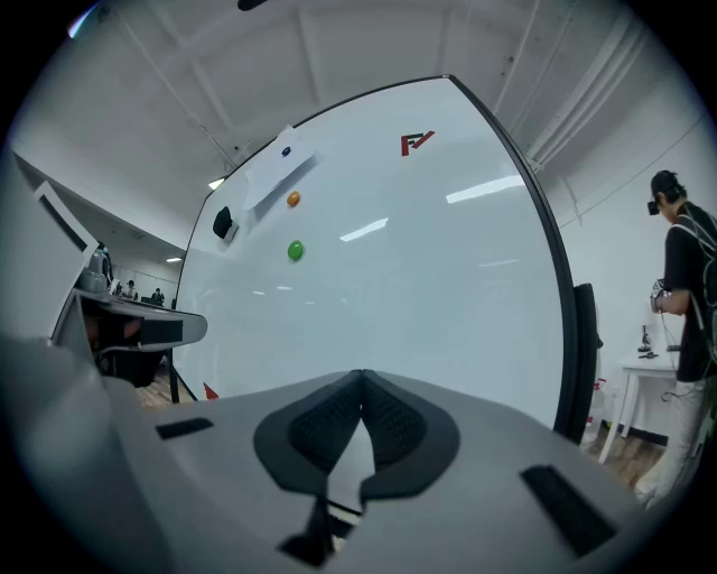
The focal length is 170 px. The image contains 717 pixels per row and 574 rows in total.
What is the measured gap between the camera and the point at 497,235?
151 mm

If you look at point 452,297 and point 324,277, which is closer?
point 452,297

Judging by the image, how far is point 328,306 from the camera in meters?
0.213

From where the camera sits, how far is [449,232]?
0.173m

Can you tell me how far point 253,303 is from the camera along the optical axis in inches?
11.02

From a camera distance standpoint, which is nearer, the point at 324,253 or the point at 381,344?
the point at 381,344

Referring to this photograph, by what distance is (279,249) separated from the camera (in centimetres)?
27.9

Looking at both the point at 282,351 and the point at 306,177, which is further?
the point at 306,177

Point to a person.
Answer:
[687, 302]

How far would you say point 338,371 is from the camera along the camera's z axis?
0.189m

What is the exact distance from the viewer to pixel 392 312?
0.181 m

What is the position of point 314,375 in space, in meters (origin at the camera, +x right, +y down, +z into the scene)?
(-0.061, 0.115, 0.201)

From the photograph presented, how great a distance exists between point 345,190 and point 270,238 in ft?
0.562

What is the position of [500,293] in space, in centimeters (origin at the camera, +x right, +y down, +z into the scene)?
(13.9, 0.6, 14.1)

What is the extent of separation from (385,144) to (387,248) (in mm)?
206

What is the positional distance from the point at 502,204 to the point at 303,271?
0.915ft

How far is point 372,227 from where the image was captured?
0.213m

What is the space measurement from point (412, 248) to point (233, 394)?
0.424 m
